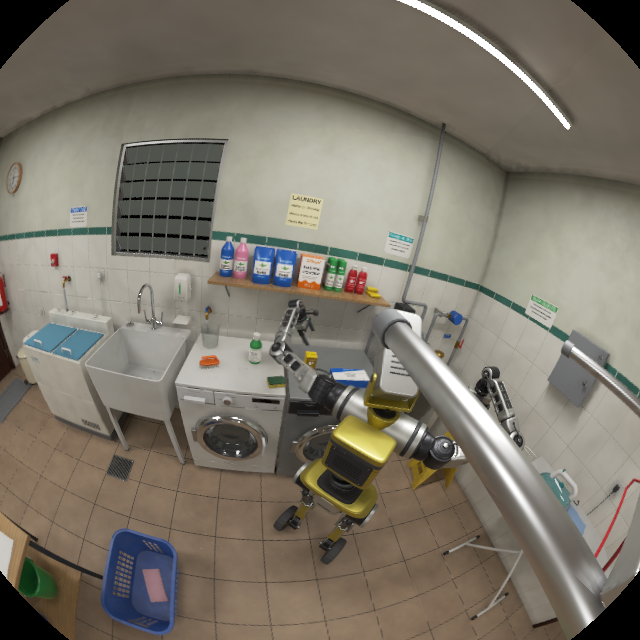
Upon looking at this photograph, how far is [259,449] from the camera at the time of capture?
4.392 feet

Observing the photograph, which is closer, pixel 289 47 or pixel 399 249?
pixel 289 47

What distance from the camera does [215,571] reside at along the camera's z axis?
77.4 centimetres

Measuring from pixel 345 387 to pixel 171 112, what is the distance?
1848mm

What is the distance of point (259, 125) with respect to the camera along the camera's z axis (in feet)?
3.66

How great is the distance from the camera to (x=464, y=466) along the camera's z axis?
1631 millimetres

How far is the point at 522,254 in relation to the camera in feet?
4.51

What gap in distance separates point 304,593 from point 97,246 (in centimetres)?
262.0

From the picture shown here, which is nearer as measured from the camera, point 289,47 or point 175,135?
point 289,47

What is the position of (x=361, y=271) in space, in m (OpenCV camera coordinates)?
(0.265, -0.310, 1.529)

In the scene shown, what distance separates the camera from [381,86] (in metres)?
0.93

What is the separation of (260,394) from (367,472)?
77.1cm

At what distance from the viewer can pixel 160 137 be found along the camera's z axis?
1007 millimetres

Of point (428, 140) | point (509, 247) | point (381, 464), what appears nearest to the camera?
point (381, 464)

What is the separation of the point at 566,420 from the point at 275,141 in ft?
8.16

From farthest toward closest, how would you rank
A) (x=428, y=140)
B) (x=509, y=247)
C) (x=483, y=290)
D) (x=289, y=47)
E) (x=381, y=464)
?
(x=483, y=290) > (x=509, y=247) > (x=428, y=140) > (x=289, y=47) > (x=381, y=464)

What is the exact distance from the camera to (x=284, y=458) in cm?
145.4

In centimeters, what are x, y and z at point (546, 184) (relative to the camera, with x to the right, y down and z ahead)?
(167.9, -100.4, 105.3)

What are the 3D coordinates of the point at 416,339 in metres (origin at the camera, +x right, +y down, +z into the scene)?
(0.062, 0.013, 0.149)

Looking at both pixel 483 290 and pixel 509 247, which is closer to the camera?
pixel 509 247

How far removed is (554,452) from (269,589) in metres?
1.91

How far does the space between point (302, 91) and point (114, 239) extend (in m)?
1.60

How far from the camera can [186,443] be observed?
1.59 metres
